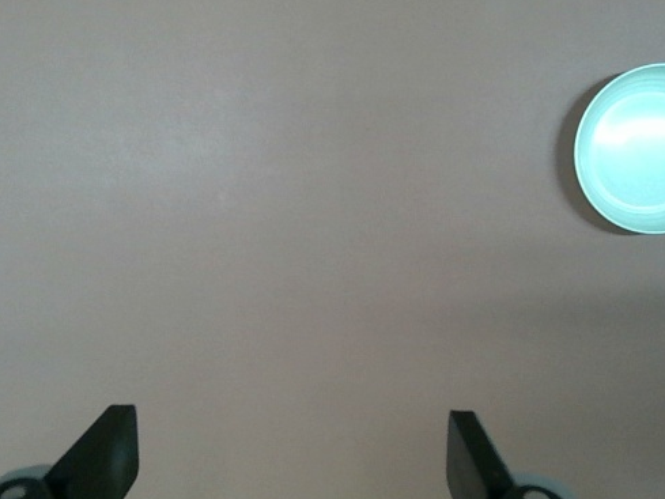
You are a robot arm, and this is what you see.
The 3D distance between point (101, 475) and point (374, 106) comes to 57.3 centimetres.
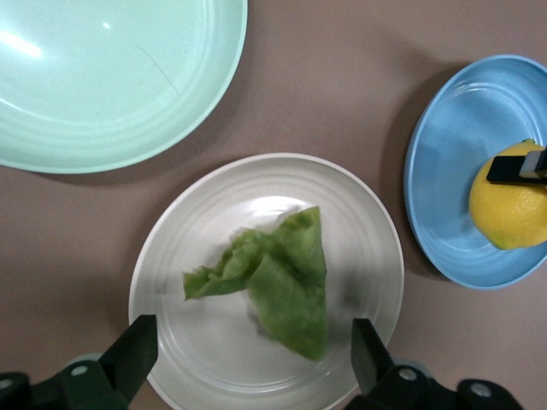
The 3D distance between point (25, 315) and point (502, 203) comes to 32.1 centimetres.
